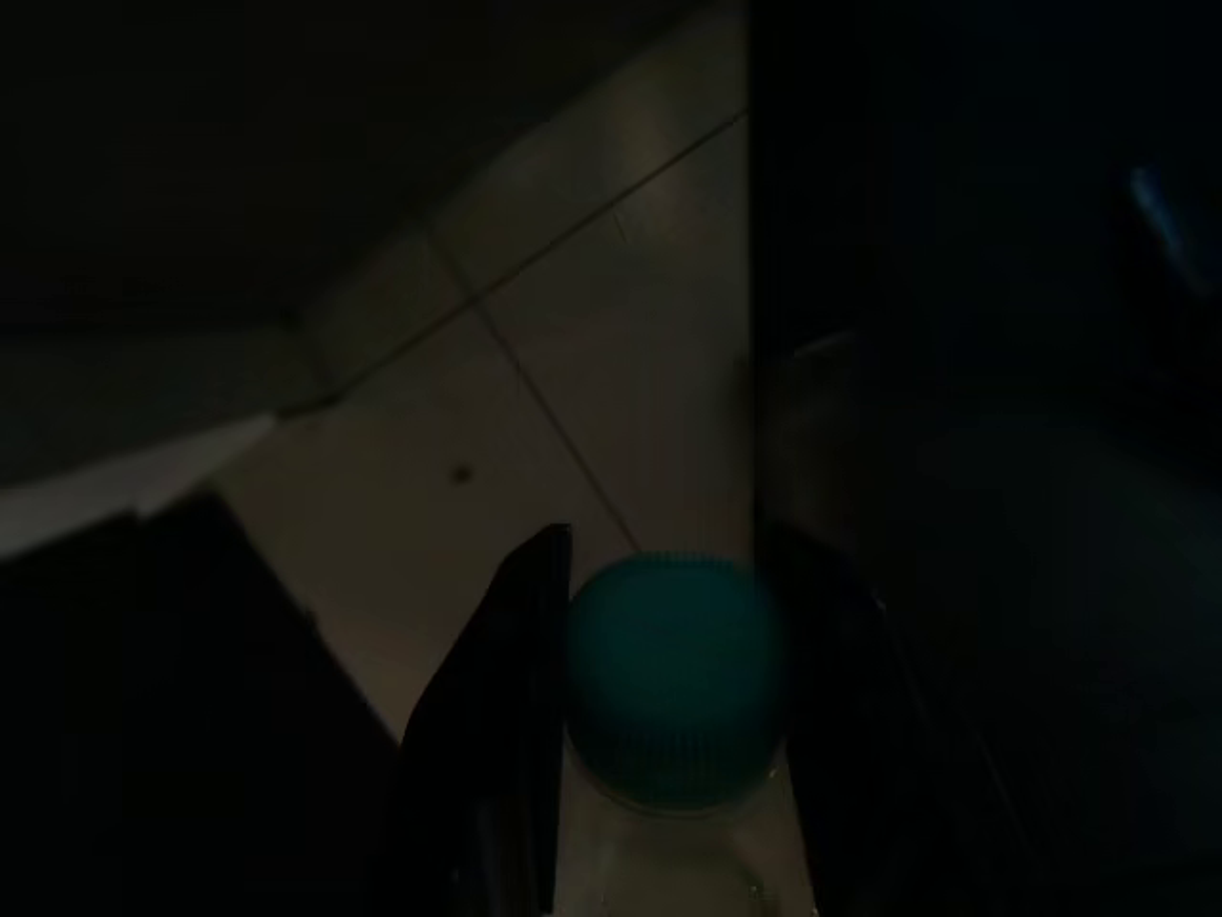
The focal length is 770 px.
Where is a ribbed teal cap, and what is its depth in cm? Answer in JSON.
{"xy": [676, 640], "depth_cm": 8.6}
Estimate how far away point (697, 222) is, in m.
0.571
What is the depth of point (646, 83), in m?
0.551
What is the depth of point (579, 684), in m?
0.087
